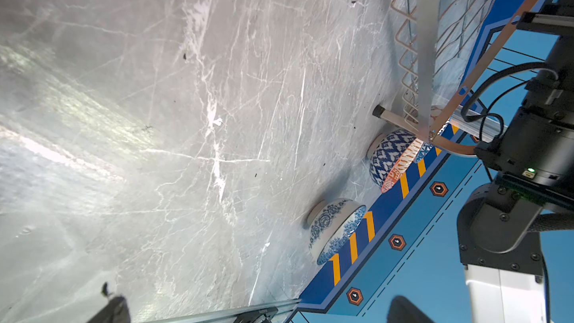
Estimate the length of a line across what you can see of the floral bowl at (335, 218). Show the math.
Actual size ~ 9.7 cm
Edge pixels: (312, 255), (346, 199)
Size in the image = sqrt((346 - 312)**2 + (255 - 199)**2) = 66 px
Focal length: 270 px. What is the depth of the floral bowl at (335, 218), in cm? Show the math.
Distance from the camera = focal length * actual size / size in the image = 270 * 9.7 / 66 = 39.7 cm
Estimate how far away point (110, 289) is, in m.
0.218
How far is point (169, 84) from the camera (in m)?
0.157
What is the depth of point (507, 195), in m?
0.234
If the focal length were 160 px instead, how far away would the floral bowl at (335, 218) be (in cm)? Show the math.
Distance from the camera = focal length * actual size / size in the image = 160 * 9.7 / 66 = 23.5 cm
